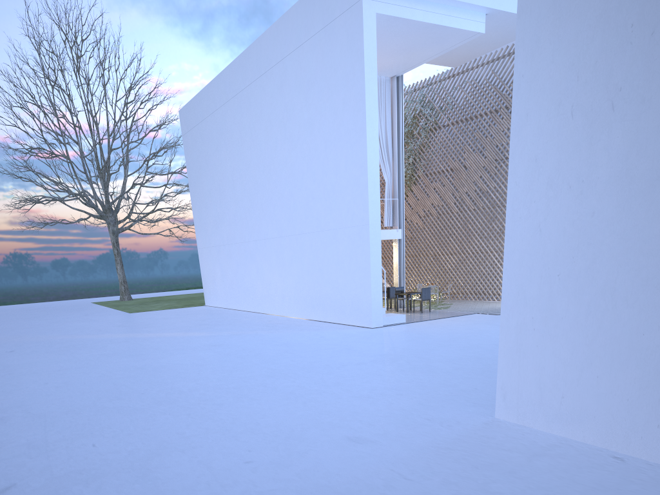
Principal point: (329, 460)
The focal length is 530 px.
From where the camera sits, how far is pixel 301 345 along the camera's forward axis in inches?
262

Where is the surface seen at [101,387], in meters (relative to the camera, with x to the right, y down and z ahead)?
(-2.15, -0.69, 4.98)

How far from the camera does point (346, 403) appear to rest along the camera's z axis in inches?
153

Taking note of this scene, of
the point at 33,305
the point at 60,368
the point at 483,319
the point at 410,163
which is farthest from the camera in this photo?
the point at 33,305

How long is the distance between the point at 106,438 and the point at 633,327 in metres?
3.07

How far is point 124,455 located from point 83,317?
443 inches

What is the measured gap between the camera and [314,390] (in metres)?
4.35

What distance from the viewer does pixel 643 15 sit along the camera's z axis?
216 cm

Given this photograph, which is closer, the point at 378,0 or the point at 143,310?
the point at 378,0

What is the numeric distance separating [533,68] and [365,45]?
16.5 ft

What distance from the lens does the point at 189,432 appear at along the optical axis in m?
3.45

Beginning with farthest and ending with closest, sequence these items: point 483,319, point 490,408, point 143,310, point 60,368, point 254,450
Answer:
point 143,310
point 483,319
point 60,368
point 490,408
point 254,450

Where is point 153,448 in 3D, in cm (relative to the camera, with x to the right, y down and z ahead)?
(-107, -8, 320)

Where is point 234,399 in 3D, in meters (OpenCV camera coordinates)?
(-0.75, -0.48, 4.21)

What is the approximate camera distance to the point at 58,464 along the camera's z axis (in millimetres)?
3033

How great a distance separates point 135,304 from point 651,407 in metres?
16.2

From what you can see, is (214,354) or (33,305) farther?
(33,305)

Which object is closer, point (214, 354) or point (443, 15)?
point (214, 354)

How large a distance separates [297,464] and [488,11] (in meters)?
7.81

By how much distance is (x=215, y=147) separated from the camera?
433 inches

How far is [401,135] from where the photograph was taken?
9.12m

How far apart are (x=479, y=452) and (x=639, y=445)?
0.76 meters

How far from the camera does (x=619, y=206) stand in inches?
95.0
